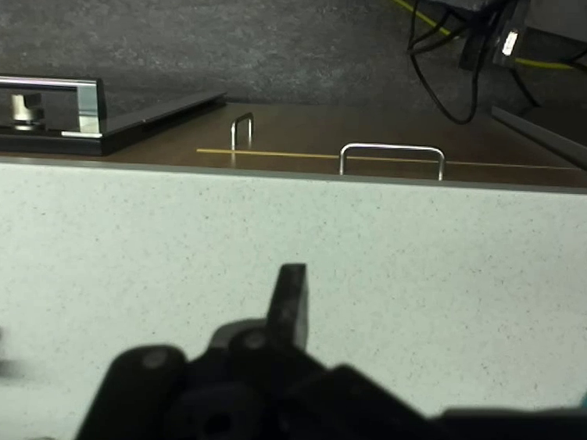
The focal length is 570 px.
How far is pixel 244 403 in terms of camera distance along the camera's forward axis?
0.11 metres

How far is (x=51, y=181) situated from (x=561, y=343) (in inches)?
18.46

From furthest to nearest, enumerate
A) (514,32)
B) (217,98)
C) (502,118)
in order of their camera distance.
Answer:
(217,98) → (502,118) → (514,32)

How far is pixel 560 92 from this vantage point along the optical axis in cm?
121.8

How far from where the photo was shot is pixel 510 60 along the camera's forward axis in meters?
0.42

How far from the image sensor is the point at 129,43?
1394 mm

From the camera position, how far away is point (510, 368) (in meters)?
0.51

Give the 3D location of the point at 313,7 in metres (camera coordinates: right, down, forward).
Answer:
(0.048, -0.487, 1.303)

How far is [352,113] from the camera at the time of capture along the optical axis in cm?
108.3

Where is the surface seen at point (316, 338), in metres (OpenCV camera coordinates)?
(0.022, 0.108, 0.529)

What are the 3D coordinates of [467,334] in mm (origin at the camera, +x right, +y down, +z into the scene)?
(157, 103, 505)

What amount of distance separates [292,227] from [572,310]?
256 mm

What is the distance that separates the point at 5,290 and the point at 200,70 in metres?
0.93

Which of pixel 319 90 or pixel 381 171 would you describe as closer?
pixel 381 171

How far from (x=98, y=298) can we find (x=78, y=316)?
0.092 feet

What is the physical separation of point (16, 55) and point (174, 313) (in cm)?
116.4

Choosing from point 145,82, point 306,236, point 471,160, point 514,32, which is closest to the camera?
point 514,32

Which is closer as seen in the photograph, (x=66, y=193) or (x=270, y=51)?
(x=66, y=193)

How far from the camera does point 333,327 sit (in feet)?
1.72

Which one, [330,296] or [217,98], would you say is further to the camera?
[217,98]

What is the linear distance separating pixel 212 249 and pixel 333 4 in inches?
37.31

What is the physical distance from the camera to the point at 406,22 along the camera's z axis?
1.28m

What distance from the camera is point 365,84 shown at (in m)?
1.33
